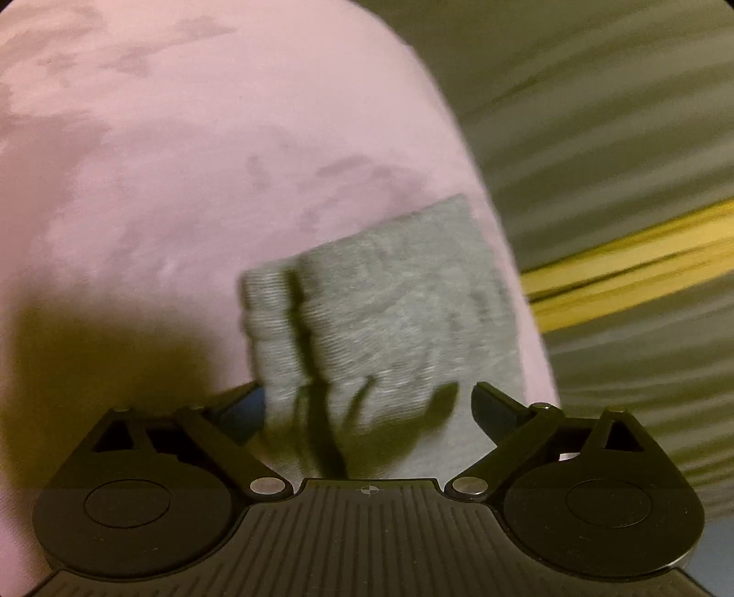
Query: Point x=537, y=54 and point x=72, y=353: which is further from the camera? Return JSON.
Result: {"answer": "point x=537, y=54"}
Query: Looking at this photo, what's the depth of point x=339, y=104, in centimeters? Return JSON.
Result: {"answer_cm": 21.8}
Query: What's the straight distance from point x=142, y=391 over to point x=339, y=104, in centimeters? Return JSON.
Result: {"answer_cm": 21.9}
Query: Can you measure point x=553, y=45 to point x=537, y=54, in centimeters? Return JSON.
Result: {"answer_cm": 6.7}
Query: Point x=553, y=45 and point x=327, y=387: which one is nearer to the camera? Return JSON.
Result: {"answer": "point x=327, y=387"}
